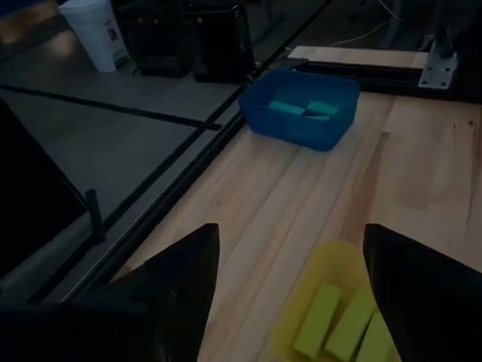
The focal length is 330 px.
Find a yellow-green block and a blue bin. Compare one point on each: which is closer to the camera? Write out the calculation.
Yellow-green block: at (342, 343), depth ~ 30.9 cm
Blue bin: at (291, 86), depth ~ 61.8 cm
Comparison: 30.9 < 61.8
Closer: yellow-green block
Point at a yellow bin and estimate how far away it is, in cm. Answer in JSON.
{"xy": [335, 265], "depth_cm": 34.6}
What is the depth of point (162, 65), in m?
2.788
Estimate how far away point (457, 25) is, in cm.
53.9
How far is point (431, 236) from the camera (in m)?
0.391
